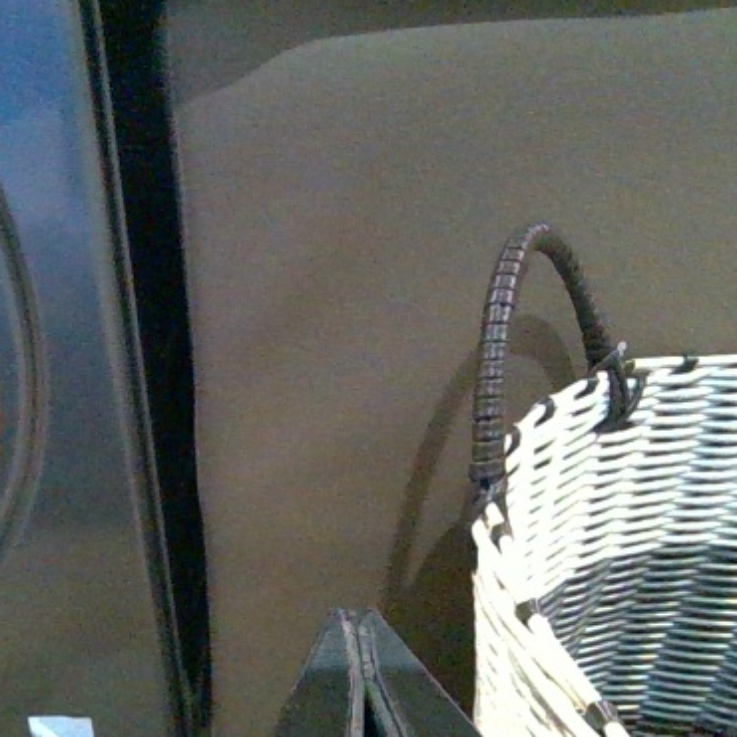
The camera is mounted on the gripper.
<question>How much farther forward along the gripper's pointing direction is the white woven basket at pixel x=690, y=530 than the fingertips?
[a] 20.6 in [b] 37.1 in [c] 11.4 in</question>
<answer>c</answer>
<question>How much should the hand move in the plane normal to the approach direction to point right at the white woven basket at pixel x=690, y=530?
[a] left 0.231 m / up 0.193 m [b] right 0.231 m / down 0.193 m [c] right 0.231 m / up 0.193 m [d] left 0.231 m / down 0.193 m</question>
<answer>b</answer>
